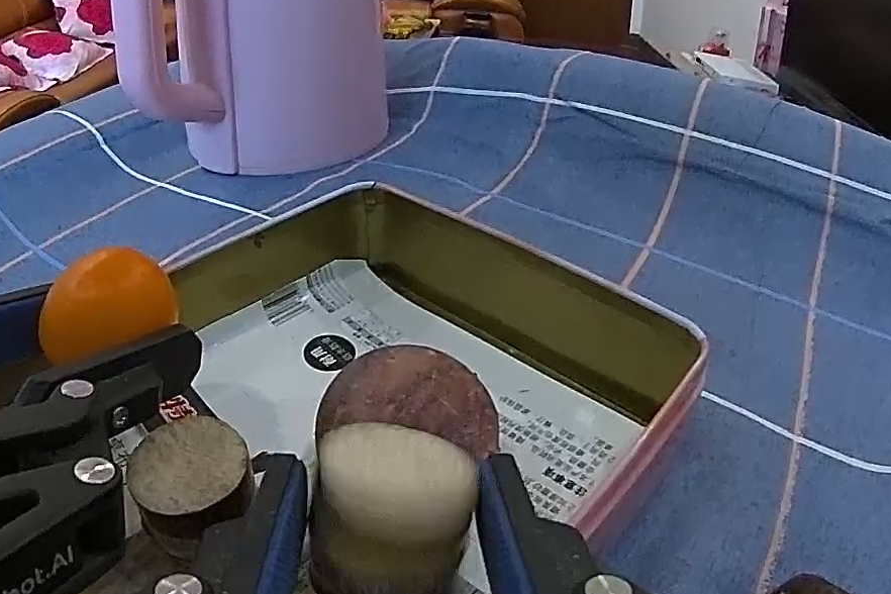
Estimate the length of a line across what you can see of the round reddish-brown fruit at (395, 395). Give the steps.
True size ≈ 4.3 cm
Endpoints: (327, 387), (495, 407)
Apparent size = √((495 - 327)² + (407 - 387)²) = 169 px
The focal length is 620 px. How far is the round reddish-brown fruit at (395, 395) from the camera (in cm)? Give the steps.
Depth = focal length · true size / apparent size = 620 · 4.3 / 169 = 15.8 cm
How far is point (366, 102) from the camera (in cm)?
37.5
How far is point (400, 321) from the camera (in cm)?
24.3
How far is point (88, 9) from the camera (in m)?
2.465
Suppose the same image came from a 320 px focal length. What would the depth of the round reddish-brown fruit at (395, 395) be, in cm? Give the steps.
Depth = focal length · true size / apparent size = 320 · 4.3 / 169 = 8.1 cm
